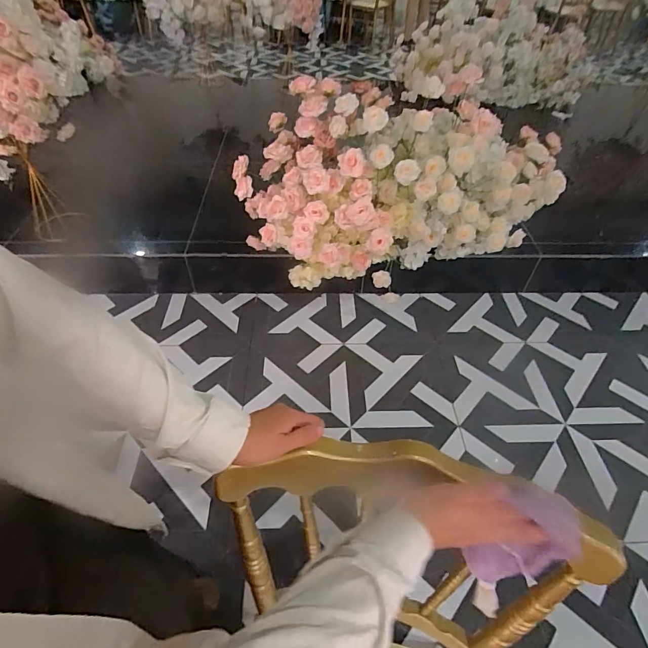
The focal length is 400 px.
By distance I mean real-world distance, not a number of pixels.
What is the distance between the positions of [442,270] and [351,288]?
0.575m

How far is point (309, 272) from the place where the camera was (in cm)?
161.1

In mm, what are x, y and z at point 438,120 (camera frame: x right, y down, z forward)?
(518, -925, 1829)

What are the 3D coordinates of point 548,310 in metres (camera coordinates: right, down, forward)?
(1.164, -0.072, 2.095)

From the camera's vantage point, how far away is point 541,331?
193.4cm

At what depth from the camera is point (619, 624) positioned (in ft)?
3.706

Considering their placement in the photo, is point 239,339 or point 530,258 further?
point 530,258

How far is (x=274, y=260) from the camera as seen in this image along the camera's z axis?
69.73 inches

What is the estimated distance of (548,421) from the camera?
1562 mm

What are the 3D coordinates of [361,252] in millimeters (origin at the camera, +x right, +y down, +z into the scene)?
(146, -281, 1579)

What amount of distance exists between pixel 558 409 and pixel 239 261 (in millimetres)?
1456

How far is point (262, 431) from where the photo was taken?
1.425ft

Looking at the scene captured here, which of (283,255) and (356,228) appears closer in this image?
(356,228)

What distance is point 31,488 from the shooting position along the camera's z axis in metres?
0.267

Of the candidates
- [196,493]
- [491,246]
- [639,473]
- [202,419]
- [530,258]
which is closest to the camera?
[202,419]

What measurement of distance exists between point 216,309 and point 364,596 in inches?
63.33

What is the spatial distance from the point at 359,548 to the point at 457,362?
1435mm

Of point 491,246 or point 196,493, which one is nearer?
point 196,493

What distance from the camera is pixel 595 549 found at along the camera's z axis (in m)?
0.402

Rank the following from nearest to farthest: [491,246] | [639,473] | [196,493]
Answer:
[196,493] < [639,473] < [491,246]

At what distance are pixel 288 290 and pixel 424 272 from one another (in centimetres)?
79.0

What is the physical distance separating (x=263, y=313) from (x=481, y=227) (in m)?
1.036

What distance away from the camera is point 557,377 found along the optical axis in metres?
1.731
